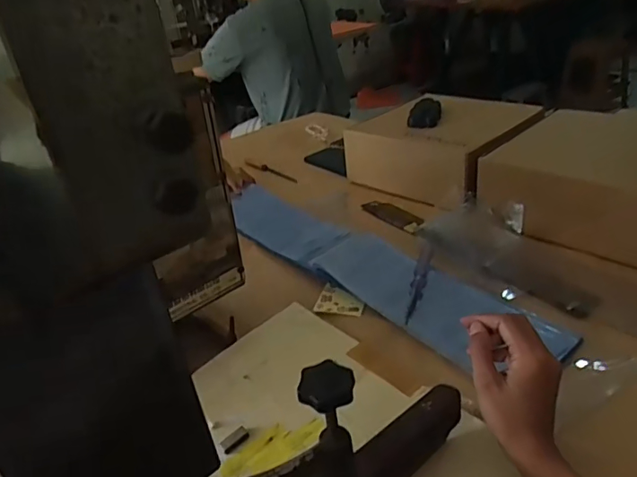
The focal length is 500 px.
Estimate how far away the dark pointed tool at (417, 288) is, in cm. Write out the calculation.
Opposite edges: (429, 243), (406, 325)
True size across the view ≈ 10.6 cm
Size in the image = √((429 − 406)² + (325 − 243)²) = 85 px
Depth = focal length × true size / size in the image = 500 × 10.6 / 85 = 62.4 cm
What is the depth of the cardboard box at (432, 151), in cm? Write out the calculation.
Opposite edges: (348, 178), (543, 112)
True size across the view ≈ 37.1 cm
Size in the image = √((543 − 348)² + (178 − 112)²) = 206 px
Depth = focal length × true size / size in the image = 500 × 37.1 / 206 = 90.0 cm
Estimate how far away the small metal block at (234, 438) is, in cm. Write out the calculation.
Opposite edges: (222, 450), (248, 429)
True size across the view ≈ 3.1 cm
Size in the image = √((248 − 222)² + (450 − 429)²) = 33 px
Depth = focal length × true size / size in the image = 500 × 3.1 / 33 = 47.0 cm
